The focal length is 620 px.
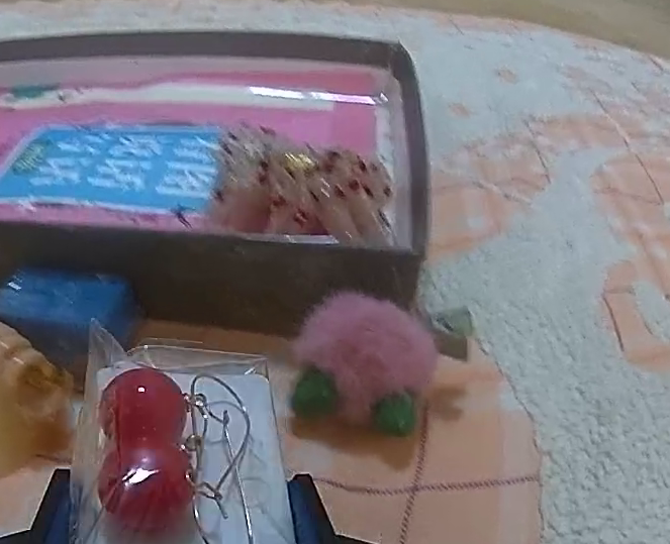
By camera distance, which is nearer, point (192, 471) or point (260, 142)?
point (192, 471)

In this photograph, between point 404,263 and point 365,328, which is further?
point 404,263

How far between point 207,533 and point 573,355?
0.148 metres

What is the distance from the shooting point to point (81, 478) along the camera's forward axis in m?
0.106

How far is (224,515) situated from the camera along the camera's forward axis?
104 millimetres

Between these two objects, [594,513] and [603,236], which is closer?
[594,513]

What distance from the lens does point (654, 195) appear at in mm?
310

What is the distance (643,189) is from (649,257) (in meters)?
0.073

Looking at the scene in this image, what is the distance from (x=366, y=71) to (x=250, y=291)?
0.223 metres

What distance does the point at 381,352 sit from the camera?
0.163 m

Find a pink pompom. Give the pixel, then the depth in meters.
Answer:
[366, 361], 0.162 meters

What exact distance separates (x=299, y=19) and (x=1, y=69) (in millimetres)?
253

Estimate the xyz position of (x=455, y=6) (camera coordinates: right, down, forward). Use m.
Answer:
(0.151, -0.303, 0.662)

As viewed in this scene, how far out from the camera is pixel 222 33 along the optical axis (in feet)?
1.208

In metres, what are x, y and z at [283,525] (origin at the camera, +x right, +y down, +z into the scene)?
(-0.008, 0.045, 0.105)

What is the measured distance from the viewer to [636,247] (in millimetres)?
264

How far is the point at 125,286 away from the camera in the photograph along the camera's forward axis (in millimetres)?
188

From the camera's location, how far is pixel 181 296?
0.199 metres
